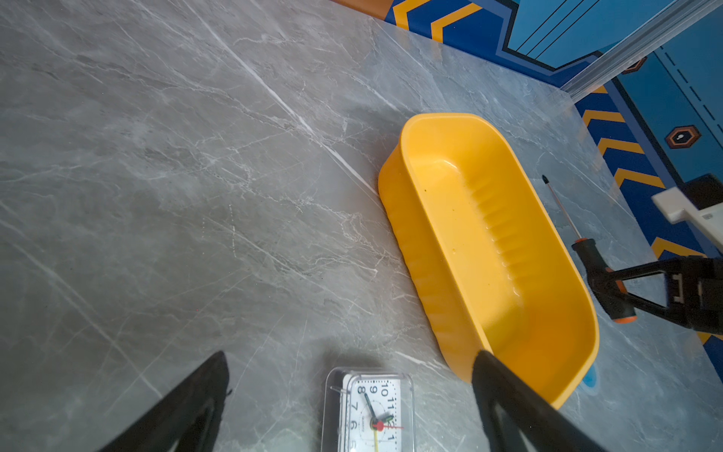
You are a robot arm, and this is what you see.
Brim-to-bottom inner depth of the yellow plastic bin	64 millimetres
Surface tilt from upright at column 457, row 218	90°
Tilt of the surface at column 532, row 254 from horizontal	85°
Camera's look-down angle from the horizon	56°
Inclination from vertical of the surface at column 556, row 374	6°
